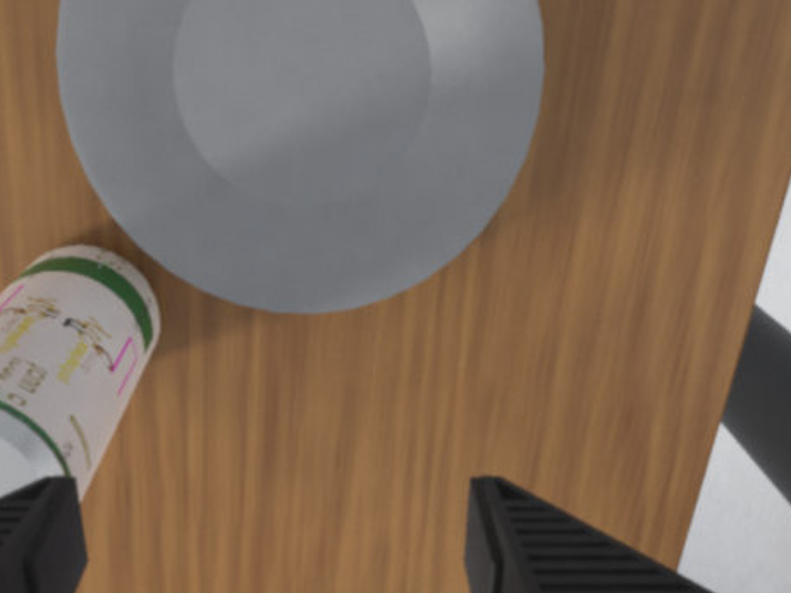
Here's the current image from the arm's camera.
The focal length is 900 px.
If you compare the can at x=11, y=396 and the plate at x=301, y=134, the one nearest the gripper jaws is the can.
Measured sideways from the fingers, the position of the spot at x=606, y=480 is 12 centimeters to the right.
The distance separating the spot at x=26, y=195 from the fingertips is 22 centimeters.
Distance from the fingertips to the spot at x=401, y=478: 22 centimeters.
The remaining forward travel before the fingers are even with the spot at x=606, y=480 is 19 centimeters.
